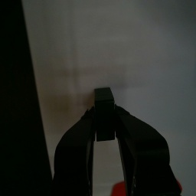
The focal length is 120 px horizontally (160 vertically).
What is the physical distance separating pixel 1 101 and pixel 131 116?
6.51 inches

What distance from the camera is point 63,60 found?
0.489 feet

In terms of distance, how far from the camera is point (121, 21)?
139mm

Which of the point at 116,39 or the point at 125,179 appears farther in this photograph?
the point at 116,39

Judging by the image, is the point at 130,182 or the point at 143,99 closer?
the point at 130,182

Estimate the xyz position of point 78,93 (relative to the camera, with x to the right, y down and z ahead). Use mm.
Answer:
(-27, -5, 160)

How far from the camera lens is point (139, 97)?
6.57 inches

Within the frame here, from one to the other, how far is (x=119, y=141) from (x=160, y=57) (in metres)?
0.098

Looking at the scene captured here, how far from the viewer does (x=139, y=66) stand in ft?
0.509

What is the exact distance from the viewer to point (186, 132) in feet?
0.592

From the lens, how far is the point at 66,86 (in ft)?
0.517

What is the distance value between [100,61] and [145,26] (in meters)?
0.062

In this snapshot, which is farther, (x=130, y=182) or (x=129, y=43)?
(x=129, y=43)

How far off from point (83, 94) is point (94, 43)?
0.166 feet

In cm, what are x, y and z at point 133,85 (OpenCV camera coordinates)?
(4.7, -1.3, 16.1)

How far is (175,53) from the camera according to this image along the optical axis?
0.499 ft

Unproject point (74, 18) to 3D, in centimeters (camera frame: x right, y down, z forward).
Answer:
(-2.8, -6.9, 13.6)

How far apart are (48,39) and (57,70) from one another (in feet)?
0.096

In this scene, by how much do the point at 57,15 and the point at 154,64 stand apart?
12.6cm

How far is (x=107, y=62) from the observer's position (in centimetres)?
15.2

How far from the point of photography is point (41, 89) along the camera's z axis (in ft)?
0.513
